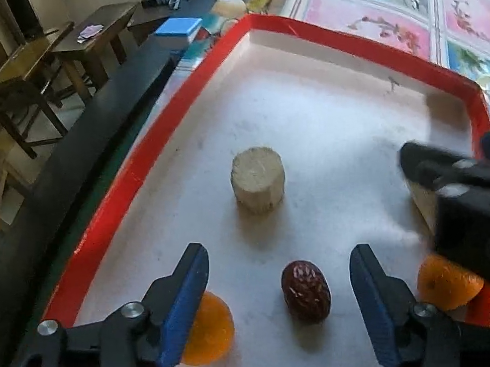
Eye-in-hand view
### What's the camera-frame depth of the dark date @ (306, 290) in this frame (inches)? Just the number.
4.9

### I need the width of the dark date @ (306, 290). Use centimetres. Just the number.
1.9

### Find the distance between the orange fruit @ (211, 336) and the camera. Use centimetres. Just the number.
10.5

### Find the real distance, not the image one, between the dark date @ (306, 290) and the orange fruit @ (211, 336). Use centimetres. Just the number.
4.4

